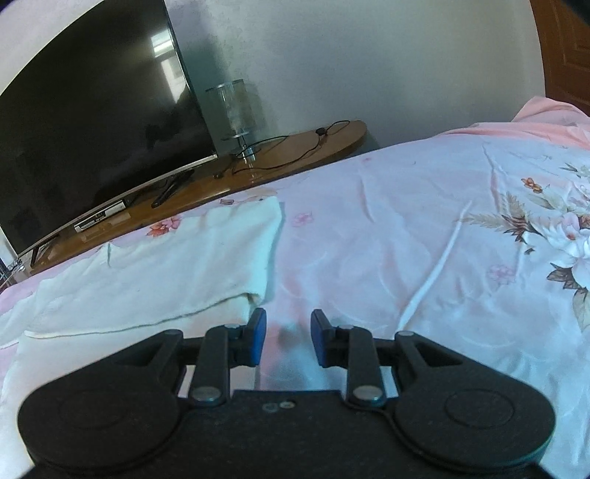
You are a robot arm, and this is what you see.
Q: camera-to-spot at (297,141) minus camera-to-spot at (158,133)?
[a] 17.7 centimetres
[b] 8.5 centimetres
[c] 4.0 centimetres
[d] 36.9 centimetres
A: [a]
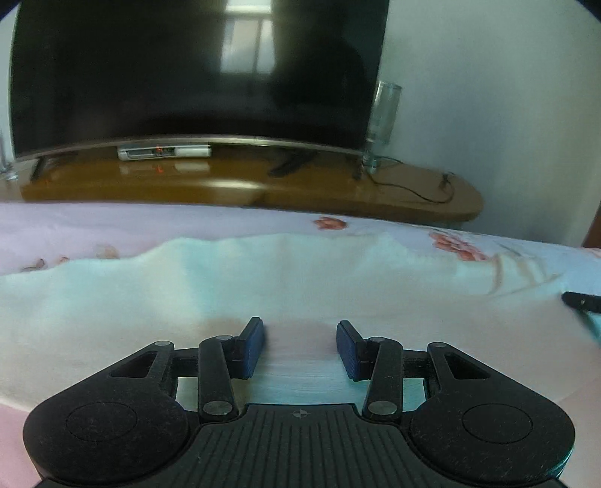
Q: camera-to-spot at (427,113) minus camera-to-spot at (233,308)?
[a] 67.7 centimetres
[b] 108.7 centimetres
[c] 174.4 centimetres
A: [a]
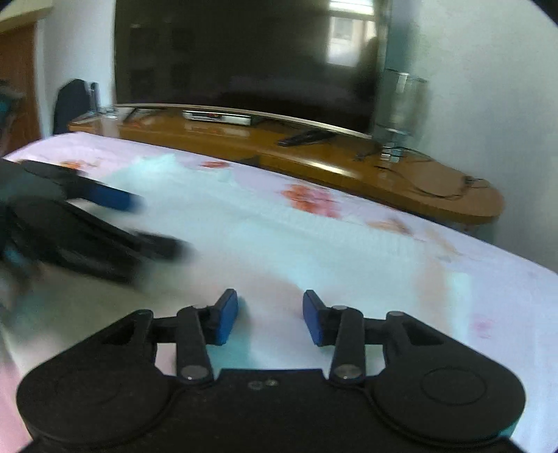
Q: camera-to-spot at (213,258) minus camera-to-spot at (206,410)?
[a] 8.7 centimetres
[b] 2.6 centimetres
[c] 15.9 centimetres
[d] 4.7 centimetres
A: [c]
